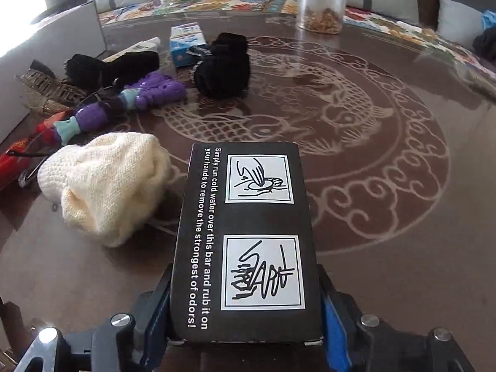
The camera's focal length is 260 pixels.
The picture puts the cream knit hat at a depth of 116 mm.
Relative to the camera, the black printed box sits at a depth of 102 mm.
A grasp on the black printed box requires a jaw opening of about 55 mm.
